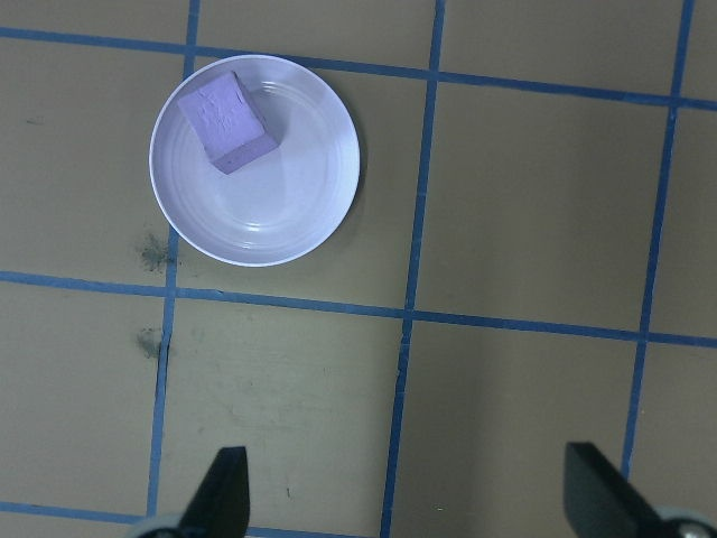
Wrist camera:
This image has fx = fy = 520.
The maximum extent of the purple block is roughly 0.077 metres.
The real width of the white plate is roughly 0.199 metres.
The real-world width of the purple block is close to 0.055 metres.
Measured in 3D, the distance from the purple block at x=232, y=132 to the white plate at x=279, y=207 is 0.091 metres.
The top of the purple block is 0.065 metres above the work surface.
